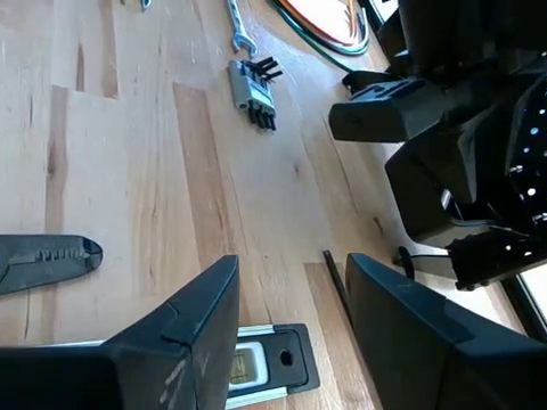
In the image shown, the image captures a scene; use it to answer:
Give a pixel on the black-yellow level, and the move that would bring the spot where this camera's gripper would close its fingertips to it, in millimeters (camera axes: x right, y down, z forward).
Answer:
(260,365), offset (-14, 72, 99)

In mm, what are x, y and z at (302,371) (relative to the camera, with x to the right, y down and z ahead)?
(17, 101, 223)

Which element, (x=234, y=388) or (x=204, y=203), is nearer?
(x=234, y=388)

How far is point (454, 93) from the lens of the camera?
0.654 feet

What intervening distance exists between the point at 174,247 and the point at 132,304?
0.04 meters

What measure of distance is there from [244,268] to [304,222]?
80 millimetres

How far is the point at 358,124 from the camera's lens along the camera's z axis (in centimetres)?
19.5

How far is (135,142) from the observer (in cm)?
25.1

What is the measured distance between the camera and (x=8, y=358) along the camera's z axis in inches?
1.33

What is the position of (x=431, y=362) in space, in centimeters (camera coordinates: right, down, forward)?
(2.7, 2.7, 6.3)

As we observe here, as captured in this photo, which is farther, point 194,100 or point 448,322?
point 194,100

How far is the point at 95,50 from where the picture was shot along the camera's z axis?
270 mm

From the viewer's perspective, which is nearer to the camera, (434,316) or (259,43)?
(434,316)

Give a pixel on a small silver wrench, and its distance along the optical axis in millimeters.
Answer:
(238, 34), 387 millimeters

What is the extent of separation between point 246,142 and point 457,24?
6.92 inches

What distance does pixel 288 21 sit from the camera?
1.575 feet

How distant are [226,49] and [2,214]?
0.26 meters

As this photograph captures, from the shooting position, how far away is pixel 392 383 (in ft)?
0.26

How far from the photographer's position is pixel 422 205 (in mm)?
302
